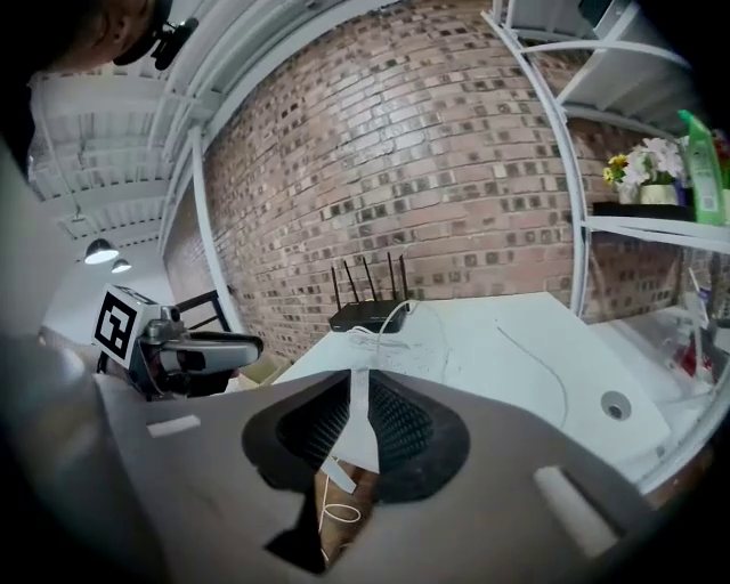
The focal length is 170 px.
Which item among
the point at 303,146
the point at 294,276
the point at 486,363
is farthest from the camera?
the point at 294,276

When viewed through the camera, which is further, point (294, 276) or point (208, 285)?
point (208, 285)

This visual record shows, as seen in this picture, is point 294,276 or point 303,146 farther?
point 294,276

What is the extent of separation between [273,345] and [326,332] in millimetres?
687

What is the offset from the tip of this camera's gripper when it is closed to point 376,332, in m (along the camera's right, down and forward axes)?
(0.048, 0.084, 0.408)

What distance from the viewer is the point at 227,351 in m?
0.14

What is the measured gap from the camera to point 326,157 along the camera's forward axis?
650mm

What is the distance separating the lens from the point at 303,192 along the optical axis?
75.3cm

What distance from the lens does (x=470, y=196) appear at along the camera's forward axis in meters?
0.49

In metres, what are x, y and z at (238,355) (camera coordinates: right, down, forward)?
(-0.126, 0.068, 0.145)

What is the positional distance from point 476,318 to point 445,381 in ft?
0.86

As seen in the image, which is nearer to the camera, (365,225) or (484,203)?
(484,203)

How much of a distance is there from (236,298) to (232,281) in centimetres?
16.7

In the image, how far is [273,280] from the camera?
104.8 cm

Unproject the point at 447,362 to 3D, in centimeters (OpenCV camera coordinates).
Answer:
(18.2, 16.2, 33.4)

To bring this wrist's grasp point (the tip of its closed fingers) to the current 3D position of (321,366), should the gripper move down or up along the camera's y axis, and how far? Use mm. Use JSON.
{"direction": "down", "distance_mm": 155}

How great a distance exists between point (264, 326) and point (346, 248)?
1052mm

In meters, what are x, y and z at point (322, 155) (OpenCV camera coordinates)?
(-0.187, -0.599, 0.655)

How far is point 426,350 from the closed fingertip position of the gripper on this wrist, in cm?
34.1

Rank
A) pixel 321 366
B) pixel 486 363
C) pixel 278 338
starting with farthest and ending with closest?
pixel 278 338, pixel 321 366, pixel 486 363

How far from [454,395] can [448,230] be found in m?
0.61

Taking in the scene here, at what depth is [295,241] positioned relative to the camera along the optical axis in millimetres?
866

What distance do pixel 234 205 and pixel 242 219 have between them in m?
0.16

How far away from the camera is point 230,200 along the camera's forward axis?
40.31 inches

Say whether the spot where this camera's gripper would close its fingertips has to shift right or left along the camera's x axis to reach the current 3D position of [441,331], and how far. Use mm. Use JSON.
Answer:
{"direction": "right", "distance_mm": 227}

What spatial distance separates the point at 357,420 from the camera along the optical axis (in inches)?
9.99

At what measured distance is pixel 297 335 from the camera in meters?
1.12
